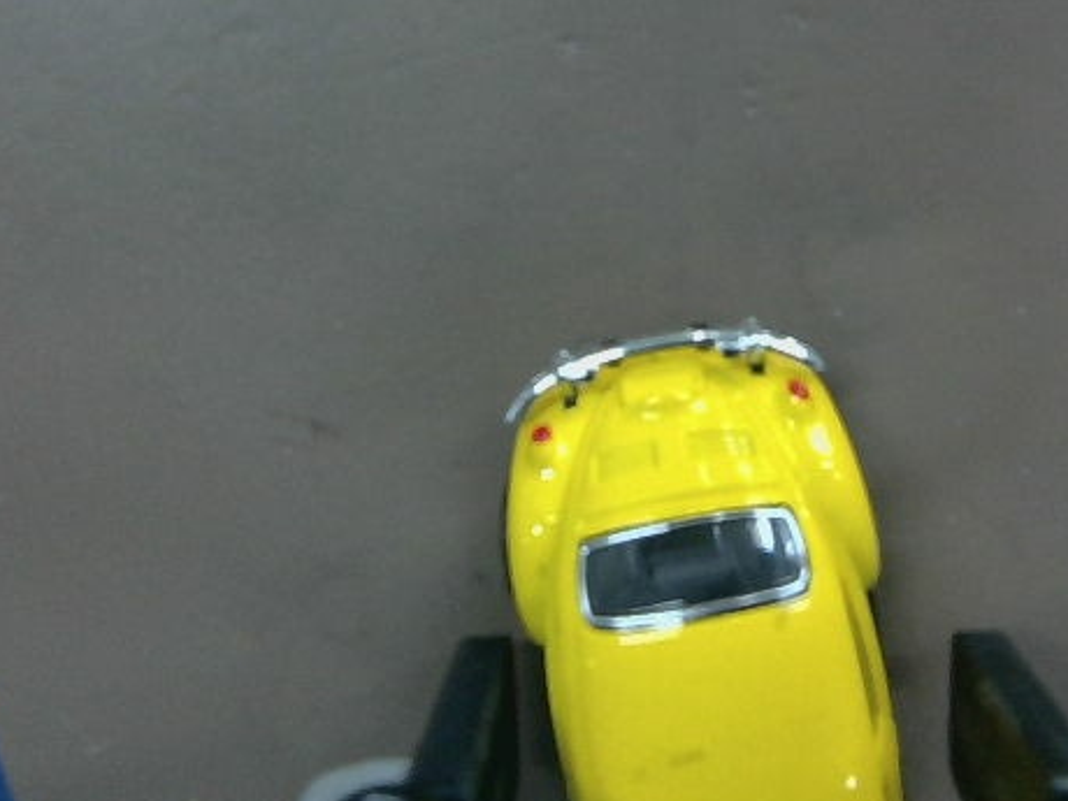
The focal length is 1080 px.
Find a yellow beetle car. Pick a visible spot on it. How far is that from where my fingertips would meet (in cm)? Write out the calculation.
Where the fingertips would meet: pixel (729, 686), depth ~ 16.0 cm
Yellow beetle car: pixel (695, 530), depth ~ 12.3 cm
Forward = object depth - fingertip depth = 12.3 - 16.0 = -3.7 cm
Right of the fingertips ~ -0.7 cm
Down from the fingertips ~ -3.1 cm
Total distance = sqrt(forward**2 + right**2 + down**2) = sqrt((-3.7)**2 + (-0.7)**2 + (-3.1)**2) = 4.9 cm
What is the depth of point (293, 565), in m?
0.16
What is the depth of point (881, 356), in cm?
15.0
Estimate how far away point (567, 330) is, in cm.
15.0
